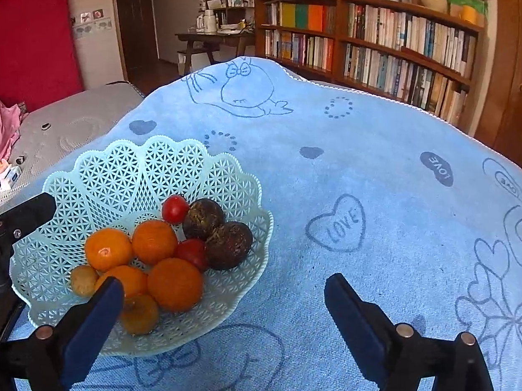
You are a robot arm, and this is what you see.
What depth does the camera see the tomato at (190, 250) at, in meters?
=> Estimated at 0.199 meters.
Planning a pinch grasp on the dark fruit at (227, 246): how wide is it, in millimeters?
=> My estimate is 34 millimeters.
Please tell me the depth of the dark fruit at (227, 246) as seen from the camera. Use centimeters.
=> I'd estimate 18.3 centimeters.
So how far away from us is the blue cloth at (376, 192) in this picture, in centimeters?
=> Estimated at 26.5 centimeters.
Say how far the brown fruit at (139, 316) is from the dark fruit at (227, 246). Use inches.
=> Roughly 3.1 inches.
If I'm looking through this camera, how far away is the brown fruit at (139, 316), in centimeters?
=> Depth: 14.6 centimeters.
